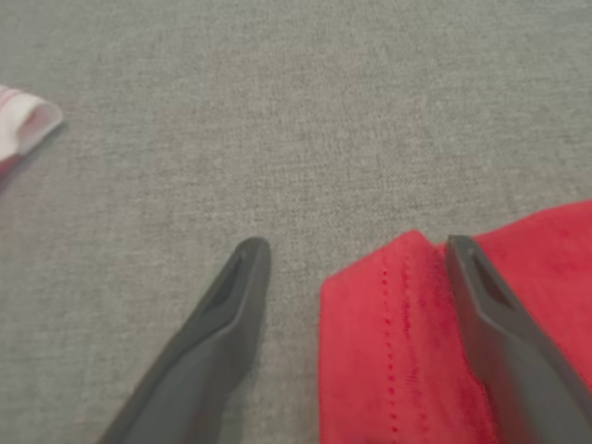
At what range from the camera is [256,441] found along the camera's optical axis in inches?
3.38

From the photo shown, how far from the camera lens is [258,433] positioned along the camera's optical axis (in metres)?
0.086

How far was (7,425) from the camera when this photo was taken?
95 mm

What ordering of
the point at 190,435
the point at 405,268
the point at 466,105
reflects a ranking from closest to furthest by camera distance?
the point at 190,435 < the point at 405,268 < the point at 466,105

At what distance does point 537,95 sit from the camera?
0.123m

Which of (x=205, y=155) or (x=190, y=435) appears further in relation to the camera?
(x=205, y=155)

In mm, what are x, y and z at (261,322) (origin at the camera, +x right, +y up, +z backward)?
(-7, -21, -95)

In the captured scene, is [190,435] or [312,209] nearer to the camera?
[190,435]

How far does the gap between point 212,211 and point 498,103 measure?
8.5 cm

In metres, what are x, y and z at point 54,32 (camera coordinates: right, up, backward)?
(-0.086, 0.068, -0.171)

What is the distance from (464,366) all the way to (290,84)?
0.095 metres

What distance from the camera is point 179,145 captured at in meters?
0.129

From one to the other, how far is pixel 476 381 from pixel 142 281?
75 millimetres

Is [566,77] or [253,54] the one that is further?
[253,54]

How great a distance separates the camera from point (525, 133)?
0.115 metres

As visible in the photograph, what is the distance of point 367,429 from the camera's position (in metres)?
0.081

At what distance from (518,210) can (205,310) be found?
75 mm

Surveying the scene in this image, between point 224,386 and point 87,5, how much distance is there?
0.537 ft

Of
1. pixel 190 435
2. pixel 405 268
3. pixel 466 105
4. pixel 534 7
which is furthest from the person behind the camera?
pixel 534 7

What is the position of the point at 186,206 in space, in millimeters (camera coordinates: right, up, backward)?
(-27, 4, -117)

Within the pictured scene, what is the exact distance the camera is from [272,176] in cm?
11.9

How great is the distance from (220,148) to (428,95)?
0.202 feet

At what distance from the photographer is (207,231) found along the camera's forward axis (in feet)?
0.368
